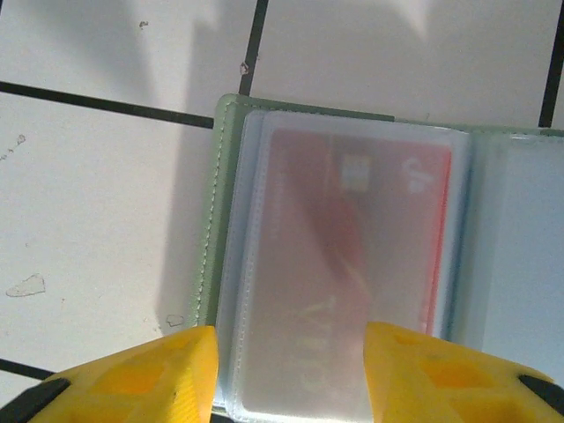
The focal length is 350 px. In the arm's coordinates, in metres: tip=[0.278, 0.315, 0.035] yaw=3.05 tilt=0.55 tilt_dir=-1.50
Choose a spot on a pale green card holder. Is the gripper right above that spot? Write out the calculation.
Pale green card holder: at (211, 220)
Going straight down, the gripper lands at: (293, 331)
Gap right in the picture ≈ -0.027 m
Gap up in the picture ≈ 0.035 m
Picture right, in the arm's axes = (cos(yaw), sin(yaw)) = (cos(3.05), sin(3.05)) = (-0.996, 0.091)
Picture up, in the arm's axes = (-sin(yaw), cos(yaw)) = (-0.091, -0.996)
Move = gap right × picture right + gap up × picture up = -0.027 × (-0.996, 0.091) + 0.035 × (-0.091, -0.996) = (0.024, -0.037) m
Target = tip + move = (0.278, 0.315) + (0.024, -0.037) = (0.302, 0.278) m
Length of the move = √(0.024² + (-0.037)²) = 0.044 m
Lined up (within 0.02 m)? 0.044 ≥ 0.02, so no
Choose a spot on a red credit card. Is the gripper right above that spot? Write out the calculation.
Red credit card: at (352, 264)
Going straight down, the gripper lands at: (293, 331)
Gap right in the picture ≈ 0.019 m
Gap up in the picture ≈ 0.020 m
Picture right, in the arm's axes = (cos(yaw), sin(yaw)) = (cos(3.05), sin(3.05)) = (-0.996, 0.091)
Picture up, in the arm's axes = (-sin(yaw), cos(yaw)) = (-0.091, -0.996)
Move = gap right × picture right + gap up × picture up = 0.019 × (-0.996, 0.091) + 0.020 × (-0.091, -0.996) = (-0.021, -0.018) m
Target = tip + move = (0.278, 0.315) + (-0.021, -0.018) = (0.257, 0.297) m
Length of the move = √((-0.021)² + (-0.018)²) = 0.028 m
Lined up (within 0.02 m)? 0.028 ≥ 0.02, so no
